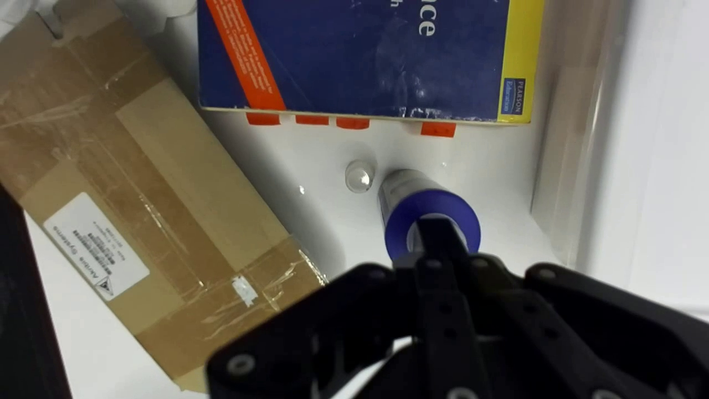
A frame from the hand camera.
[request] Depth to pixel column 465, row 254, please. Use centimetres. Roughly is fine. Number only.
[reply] 14
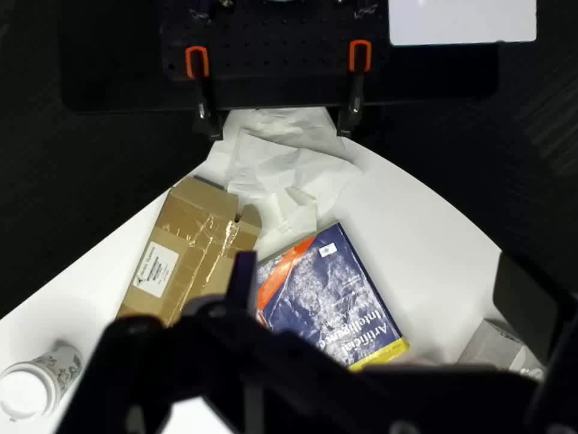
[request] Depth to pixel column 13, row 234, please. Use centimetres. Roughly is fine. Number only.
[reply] 148
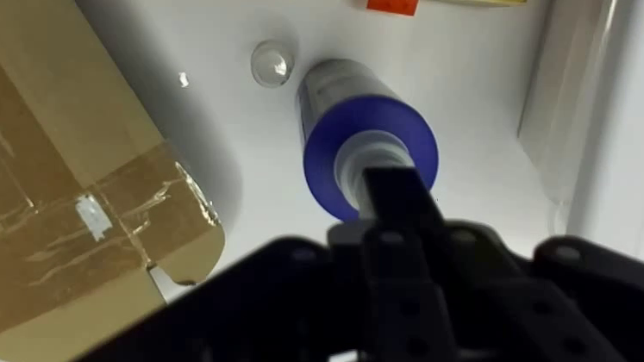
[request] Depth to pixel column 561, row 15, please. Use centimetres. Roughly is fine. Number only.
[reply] 34
